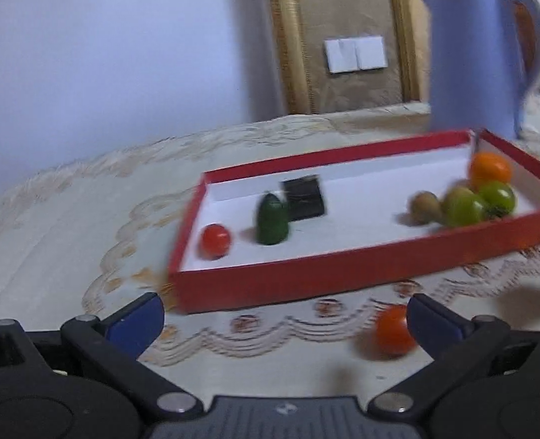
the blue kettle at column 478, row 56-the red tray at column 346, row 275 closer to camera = The red tray.
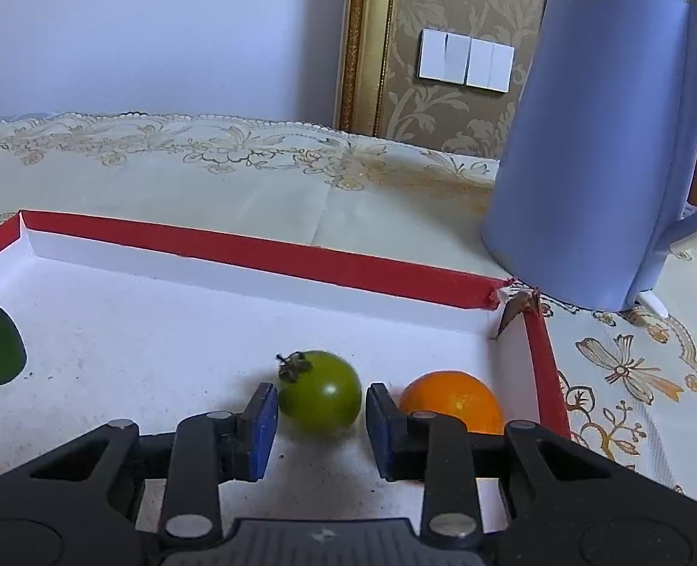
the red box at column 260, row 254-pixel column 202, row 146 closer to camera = The red box at column 260, row 254.
